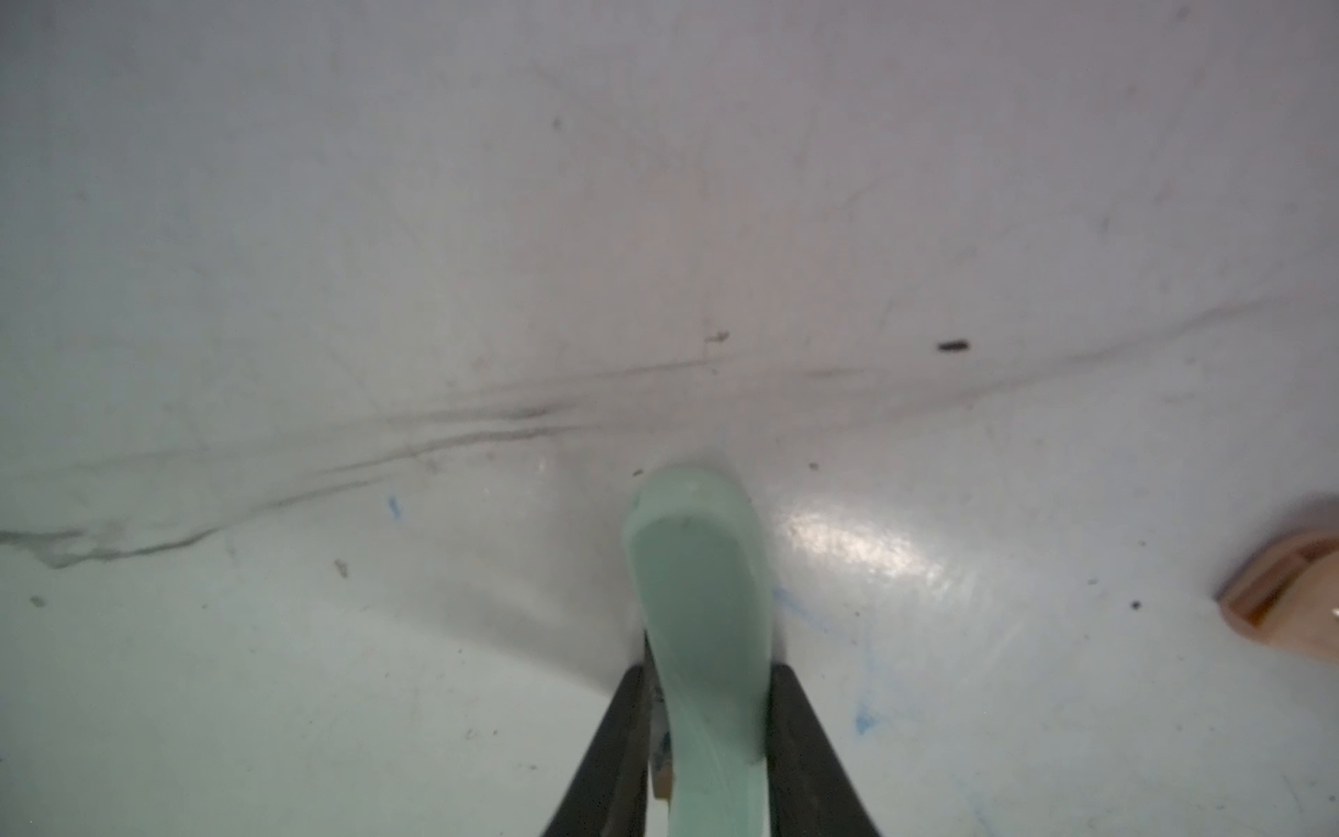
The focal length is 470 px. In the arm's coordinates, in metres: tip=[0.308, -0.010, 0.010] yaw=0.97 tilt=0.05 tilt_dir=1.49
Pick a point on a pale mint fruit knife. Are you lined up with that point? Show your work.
Pale mint fruit knife: pixel (699, 580)
Spot straight below the gripper: (689, 685)
Gap right in the image: about 0.003 m
Gap up in the image: about 0.030 m
Image right, in the arm's axes = (cos(yaw), sin(yaw)) = (cos(0.97), sin(0.97)) = (0.565, 0.825)
Image up, in the arm's axes = (-sin(yaw), cos(yaw)) = (-0.825, 0.565)
Move = gap right * image right + gap up * image up = 0.003 * (0.565, 0.825) + 0.030 * (-0.825, 0.565) = (-0.023, 0.019) m
Goal = tip + move = (0.308, -0.010) + (-0.023, 0.019) = (0.285, 0.009) m
Length of the move = sqrt((-0.023)^2 + 0.019^2) = 0.030 m
Lined up (within 0.02 m)? 0.030 >= 0.02, so no
